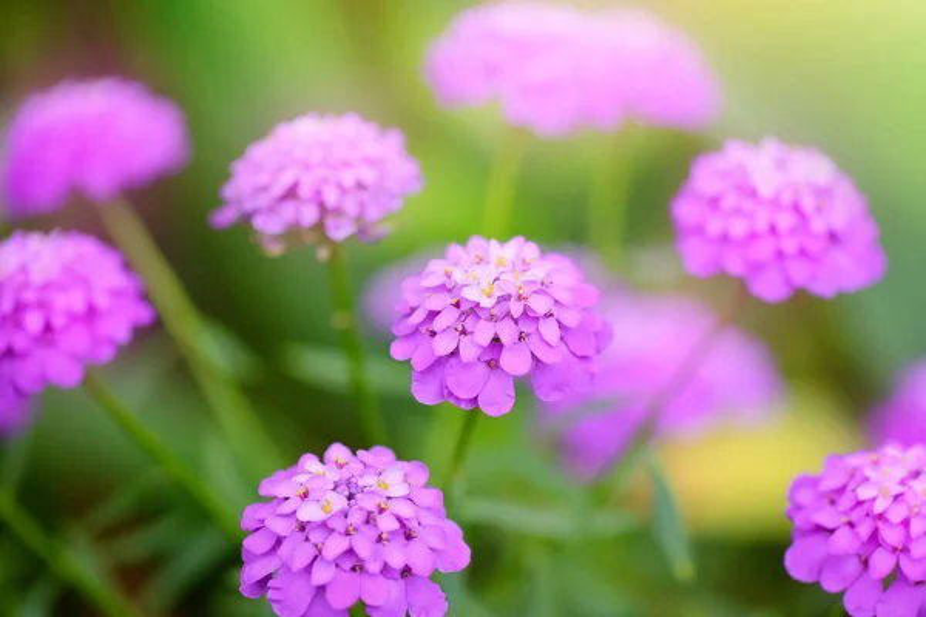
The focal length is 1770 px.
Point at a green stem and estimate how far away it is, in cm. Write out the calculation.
Pixel: (190, 340)
Opposite edges: (113, 204), (267, 469)
Span in the image = sqrt((267 - 113)^2 + (469 - 204)^2) = 306 px
Physical span: about 6.8 cm
Depth = focal length * physical span / span in the image = 1770 * 6.8 / 306 = 39.3 cm
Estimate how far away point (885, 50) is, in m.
0.506
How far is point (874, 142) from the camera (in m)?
0.496
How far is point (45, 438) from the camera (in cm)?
45.3
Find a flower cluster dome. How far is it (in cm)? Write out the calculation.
Pixel: (655, 370)
Opposite edges: (547, 423), (760, 343)
Span in the image = sqrt((760 - 547)^2 + (423 - 343)^2) = 228 px
Physical span: about 5.3 cm
Depth = focal length * physical span / span in the image = 1770 * 5.3 / 228 = 41.1 cm
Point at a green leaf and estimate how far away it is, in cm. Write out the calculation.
Pixel: (545, 520)
Opposite edges: (457, 511), (636, 528)
Span in the image = sqrt((636 - 457)^2 + (528 - 511)^2) = 180 px
Physical span: about 3.4 cm
Depth = focal length * physical span / span in the image = 1770 * 3.4 / 180 = 33.4 cm
